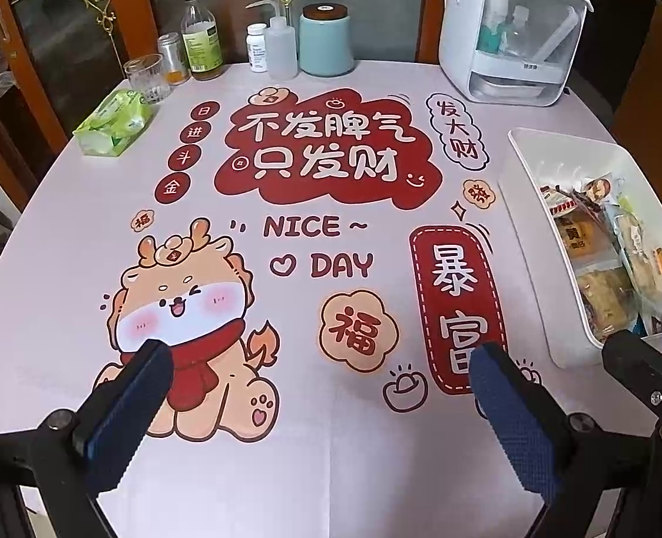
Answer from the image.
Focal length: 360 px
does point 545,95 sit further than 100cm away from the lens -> no
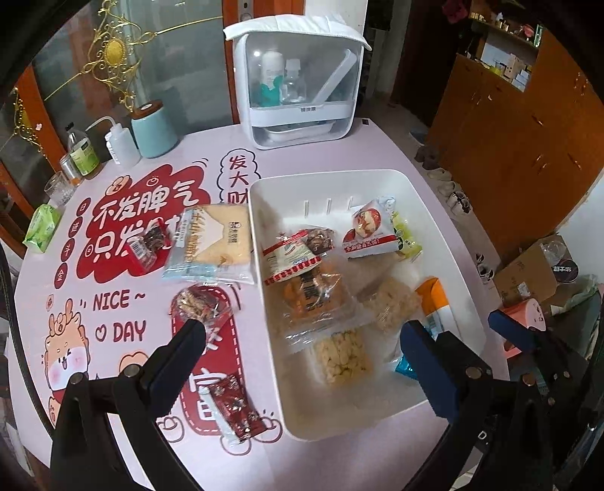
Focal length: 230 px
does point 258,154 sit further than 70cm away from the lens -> no
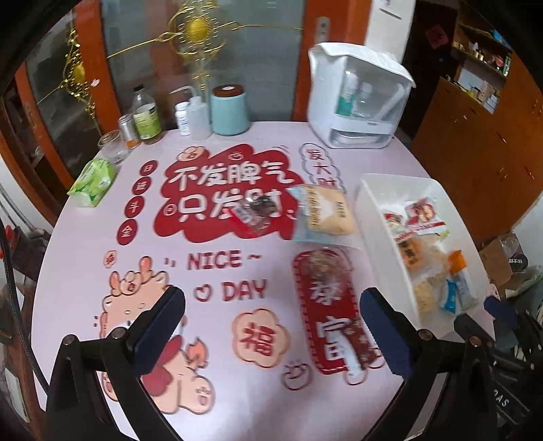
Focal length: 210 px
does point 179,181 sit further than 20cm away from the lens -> yes
